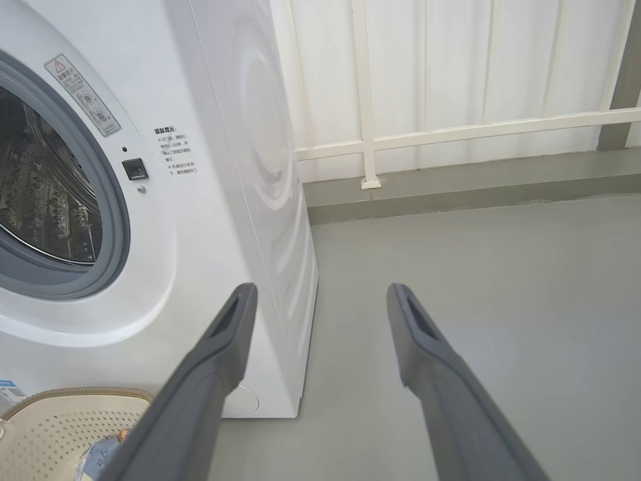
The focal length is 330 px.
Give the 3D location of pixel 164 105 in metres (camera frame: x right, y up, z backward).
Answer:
(-0.136, 0.118, -0.280)

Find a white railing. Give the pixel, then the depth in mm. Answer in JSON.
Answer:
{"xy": [485, 127], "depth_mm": 994}

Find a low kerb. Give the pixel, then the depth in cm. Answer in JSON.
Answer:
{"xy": [485, 184], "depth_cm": 101.0}

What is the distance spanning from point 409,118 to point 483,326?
2.203 feet

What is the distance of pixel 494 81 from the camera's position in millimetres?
948

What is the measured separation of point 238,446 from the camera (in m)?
0.514

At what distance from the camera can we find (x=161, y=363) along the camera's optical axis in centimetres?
46.9

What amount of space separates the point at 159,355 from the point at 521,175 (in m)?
1.094

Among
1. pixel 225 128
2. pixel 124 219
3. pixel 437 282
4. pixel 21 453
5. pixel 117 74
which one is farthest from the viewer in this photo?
pixel 437 282

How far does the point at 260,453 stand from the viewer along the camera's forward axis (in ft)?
1.642

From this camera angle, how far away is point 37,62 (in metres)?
0.283

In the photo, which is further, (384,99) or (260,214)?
(384,99)

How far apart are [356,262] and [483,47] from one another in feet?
2.282

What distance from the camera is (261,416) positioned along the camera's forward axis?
52.8cm

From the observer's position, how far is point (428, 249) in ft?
2.878

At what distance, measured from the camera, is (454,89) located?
968mm

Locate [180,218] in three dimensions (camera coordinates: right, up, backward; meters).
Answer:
(-0.146, 0.022, -0.338)

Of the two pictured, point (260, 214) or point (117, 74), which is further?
point (260, 214)

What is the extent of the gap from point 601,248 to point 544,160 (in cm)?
44.9
